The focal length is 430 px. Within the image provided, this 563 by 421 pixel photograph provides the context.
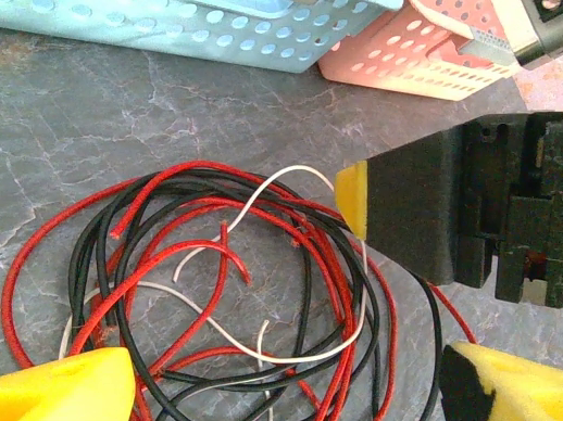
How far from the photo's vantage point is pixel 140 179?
186 millimetres

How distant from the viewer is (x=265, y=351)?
202mm

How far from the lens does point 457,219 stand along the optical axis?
0.156 metres

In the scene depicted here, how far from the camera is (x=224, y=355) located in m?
0.190

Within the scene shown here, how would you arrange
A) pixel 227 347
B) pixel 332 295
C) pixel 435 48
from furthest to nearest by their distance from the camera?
1. pixel 435 48
2. pixel 332 295
3. pixel 227 347

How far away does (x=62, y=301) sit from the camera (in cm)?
16.0

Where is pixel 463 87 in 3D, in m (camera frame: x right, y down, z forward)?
(0.162, -0.110, 0.379)

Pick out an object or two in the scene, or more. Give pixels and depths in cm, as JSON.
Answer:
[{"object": "coils", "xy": [229, 306], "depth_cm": 20.0}]

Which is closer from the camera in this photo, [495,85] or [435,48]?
[435,48]

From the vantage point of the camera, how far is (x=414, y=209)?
0.160 metres

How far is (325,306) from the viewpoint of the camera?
23.2 cm

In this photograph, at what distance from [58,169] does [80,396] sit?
0.128 m

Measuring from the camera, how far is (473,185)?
0.153m

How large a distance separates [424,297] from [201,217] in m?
0.164

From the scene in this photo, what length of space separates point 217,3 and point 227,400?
0.581 feet

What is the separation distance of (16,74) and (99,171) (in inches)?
2.11

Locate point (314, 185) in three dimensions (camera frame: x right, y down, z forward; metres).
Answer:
(0.020, -0.016, 0.262)

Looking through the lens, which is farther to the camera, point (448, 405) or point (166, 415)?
point (166, 415)
